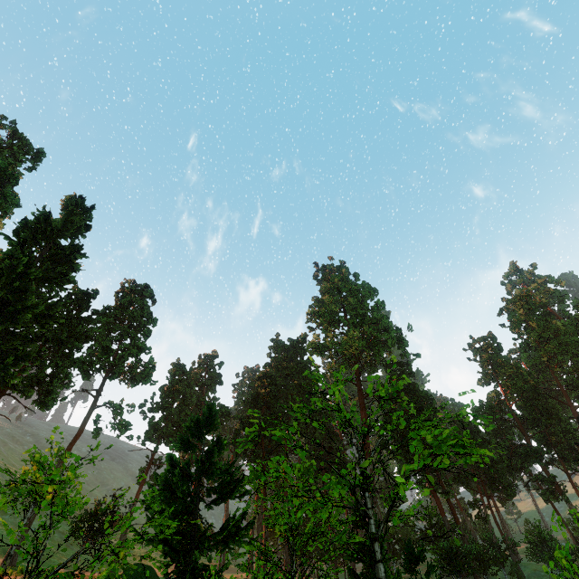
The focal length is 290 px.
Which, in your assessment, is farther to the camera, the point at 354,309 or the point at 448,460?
the point at 354,309

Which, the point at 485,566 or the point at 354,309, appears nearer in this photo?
the point at 485,566

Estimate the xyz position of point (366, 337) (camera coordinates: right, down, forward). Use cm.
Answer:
(1257, 786, 4703)

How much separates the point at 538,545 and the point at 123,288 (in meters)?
66.4

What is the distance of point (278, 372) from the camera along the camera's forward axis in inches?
2195

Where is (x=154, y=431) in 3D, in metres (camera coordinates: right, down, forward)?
(-17.37, 18.19, 37.19)

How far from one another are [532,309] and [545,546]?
38691 mm

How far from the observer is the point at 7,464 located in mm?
60625

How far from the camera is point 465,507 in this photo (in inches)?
2564

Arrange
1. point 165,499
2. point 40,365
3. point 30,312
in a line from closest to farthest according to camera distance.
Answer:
point 165,499
point 30,312
point 40,365

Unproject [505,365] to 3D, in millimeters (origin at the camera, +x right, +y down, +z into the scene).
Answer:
(40596, 14383, 54469)

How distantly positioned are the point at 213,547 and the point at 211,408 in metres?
7.71

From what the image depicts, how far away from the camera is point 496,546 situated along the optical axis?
40969 mm

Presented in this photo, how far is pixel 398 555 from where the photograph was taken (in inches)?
1661

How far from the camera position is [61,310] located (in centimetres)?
3167

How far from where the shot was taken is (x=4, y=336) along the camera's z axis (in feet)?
81.8

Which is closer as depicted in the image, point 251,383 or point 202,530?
point 202,530

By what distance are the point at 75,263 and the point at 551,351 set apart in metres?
71.2

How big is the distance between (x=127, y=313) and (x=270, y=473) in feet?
102

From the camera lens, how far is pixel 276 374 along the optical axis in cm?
5494

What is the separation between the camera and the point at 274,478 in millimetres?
13961

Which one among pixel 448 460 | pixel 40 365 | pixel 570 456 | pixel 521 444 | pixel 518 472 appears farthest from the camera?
pixel 518 472

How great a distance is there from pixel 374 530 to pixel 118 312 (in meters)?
36.2
